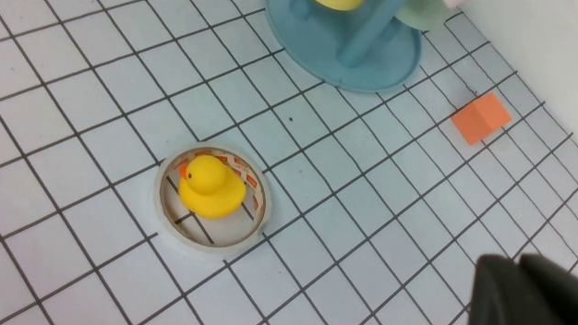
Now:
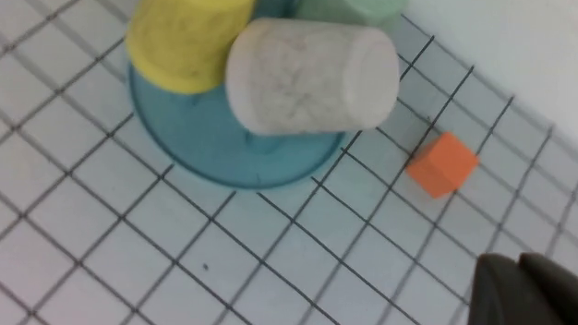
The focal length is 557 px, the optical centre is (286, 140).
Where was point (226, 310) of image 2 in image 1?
[299, 151]
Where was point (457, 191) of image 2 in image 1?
[487, 147]
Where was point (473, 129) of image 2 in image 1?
[509, 112]
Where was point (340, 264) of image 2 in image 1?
[388, 158]
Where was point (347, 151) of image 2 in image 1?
[409, 90]
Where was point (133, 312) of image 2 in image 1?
[235, 125]
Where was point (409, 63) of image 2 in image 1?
[468, 52]
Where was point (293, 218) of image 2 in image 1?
[360, 115]
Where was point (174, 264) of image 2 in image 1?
[269, 109]
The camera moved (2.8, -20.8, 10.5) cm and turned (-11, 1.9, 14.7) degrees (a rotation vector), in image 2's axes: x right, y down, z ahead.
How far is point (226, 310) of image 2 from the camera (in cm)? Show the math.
Match in image 1: (299, 151)
Lens distortion: small
With the camera's turn undone = (299, 151) rotated by (11, -1.9, -14.7) degrees = (269, 43)
Shift in y = 43 - 310 = -267 px
Pixels from centre = 43 - 140 = -97 px
Depth = (focal length * move down - pixels from centre * move ahead) / shift = (557 * (-20.8) - (-97) * 10.5) / (-267) = (-11585.6 - (-1018.5)) / (-267) = -10567.1 / (-267) = 39.6 cm
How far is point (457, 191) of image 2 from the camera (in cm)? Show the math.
Match in image 1: (487, 147)
Lens distortion: small
With the camera's turn undone = (487, 147) rotated by (11, -1.9, -14.7) degrees = (453, -9)
Shift in y = -9 - 191 = -200 px
Pixels from centre = -9 - 140 = -149 px
Depth = (focal length * move down - pixels from centre * move ahead) / shift = (557 * (-20.8) - (-149) * 10.5) / (-200) = (-11585.6 - (-1564.5)) / (-200) = -10021.1 / (-200) = 50.1 cm
